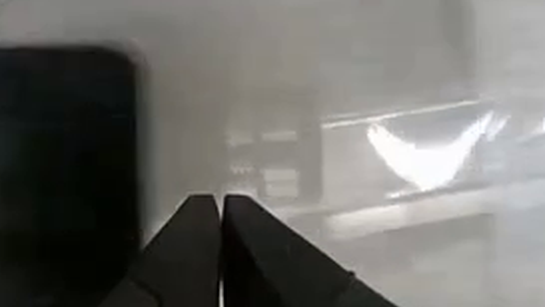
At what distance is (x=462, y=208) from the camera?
21.2 cm

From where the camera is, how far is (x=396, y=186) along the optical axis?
206 millimetres

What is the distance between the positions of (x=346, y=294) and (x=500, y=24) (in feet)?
0.510

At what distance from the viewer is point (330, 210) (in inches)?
8.01

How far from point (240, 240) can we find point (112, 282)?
0.114 meters

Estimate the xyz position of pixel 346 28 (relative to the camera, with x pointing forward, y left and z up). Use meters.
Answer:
(0.196, -0.021, 0.037)

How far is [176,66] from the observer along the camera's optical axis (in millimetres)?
188

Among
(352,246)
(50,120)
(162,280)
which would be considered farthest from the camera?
(352,246)

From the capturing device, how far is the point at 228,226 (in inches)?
3.75

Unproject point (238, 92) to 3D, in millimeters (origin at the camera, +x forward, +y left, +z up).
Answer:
(193, 11, 18)

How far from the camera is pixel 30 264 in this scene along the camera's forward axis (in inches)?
7.37

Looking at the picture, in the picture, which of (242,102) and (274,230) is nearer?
(274,230)

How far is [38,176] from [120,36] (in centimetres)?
4.8

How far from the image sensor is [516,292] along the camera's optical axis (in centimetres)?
22.0

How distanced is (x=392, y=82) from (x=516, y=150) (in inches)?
1.76

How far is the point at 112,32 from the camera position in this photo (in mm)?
183

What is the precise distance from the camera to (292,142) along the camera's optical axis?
0.198 meters

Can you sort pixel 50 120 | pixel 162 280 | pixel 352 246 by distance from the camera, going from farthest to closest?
pixel 352 246 → pixel 50 120 → pixel 162 280

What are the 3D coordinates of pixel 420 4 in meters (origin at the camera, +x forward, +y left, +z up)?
(0.200, -0.043, 0.044)

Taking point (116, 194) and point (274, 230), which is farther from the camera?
point (116, 194)

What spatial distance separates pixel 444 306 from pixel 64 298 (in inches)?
4.61

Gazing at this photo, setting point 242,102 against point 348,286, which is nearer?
point 348,286

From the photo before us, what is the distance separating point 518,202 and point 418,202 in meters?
0.032
